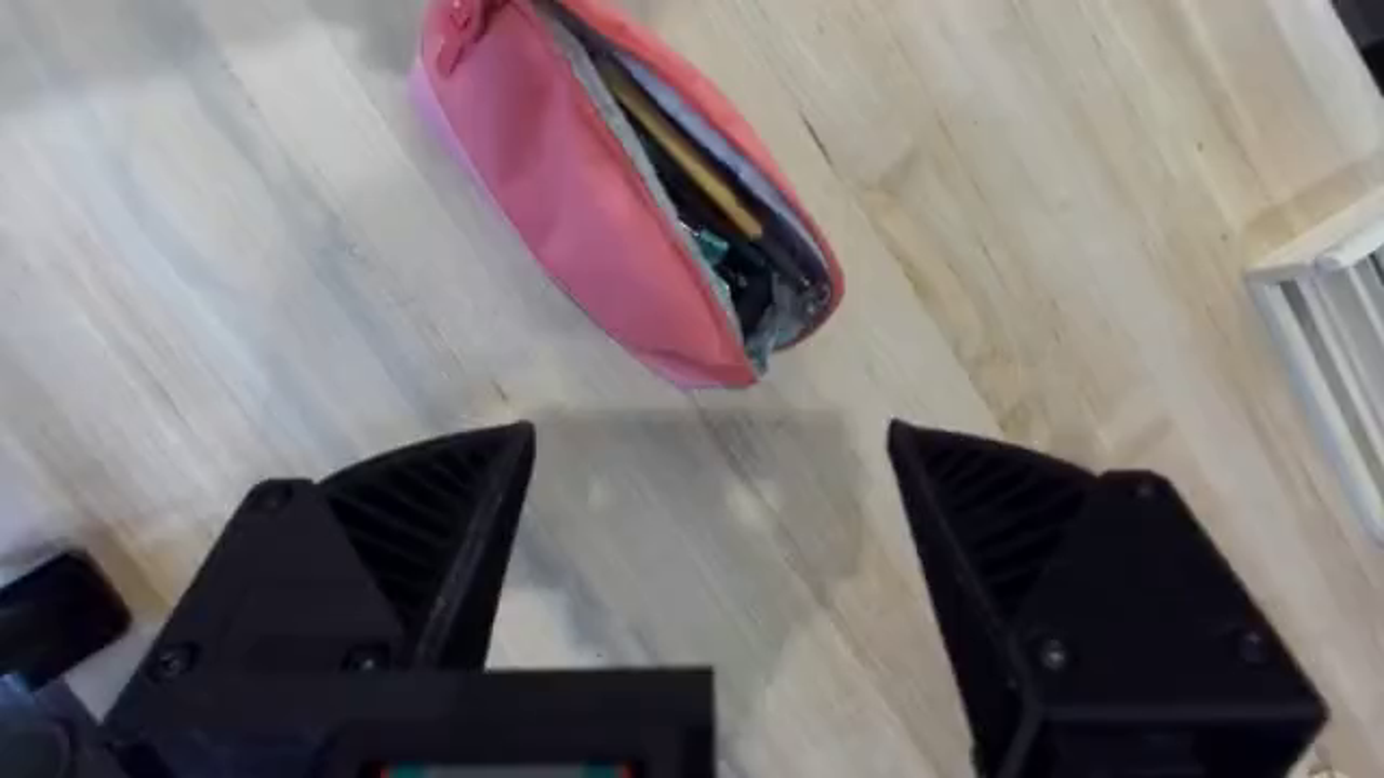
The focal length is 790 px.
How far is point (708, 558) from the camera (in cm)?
41.3
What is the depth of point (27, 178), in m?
0.363
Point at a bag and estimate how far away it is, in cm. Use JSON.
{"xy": [617, 158], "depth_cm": 32.8}
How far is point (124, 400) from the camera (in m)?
0.370
